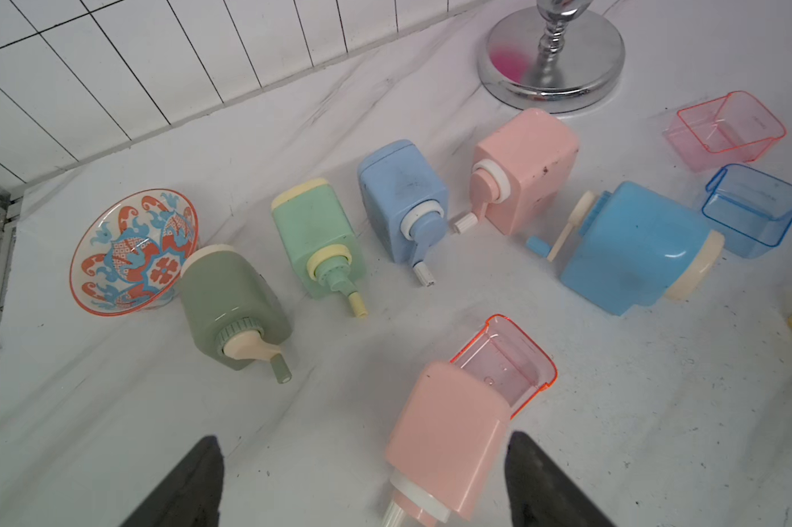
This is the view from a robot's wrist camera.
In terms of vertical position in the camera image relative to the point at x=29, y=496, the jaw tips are further up.
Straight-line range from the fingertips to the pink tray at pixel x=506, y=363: 23.1 cm.
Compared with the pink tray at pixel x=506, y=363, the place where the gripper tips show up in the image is lower.
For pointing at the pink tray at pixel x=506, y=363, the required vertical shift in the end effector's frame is down.
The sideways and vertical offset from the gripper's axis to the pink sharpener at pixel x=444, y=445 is 5.1 cm to the right and 9.8 cm down.
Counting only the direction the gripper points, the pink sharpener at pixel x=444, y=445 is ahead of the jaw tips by 7.2 cm.
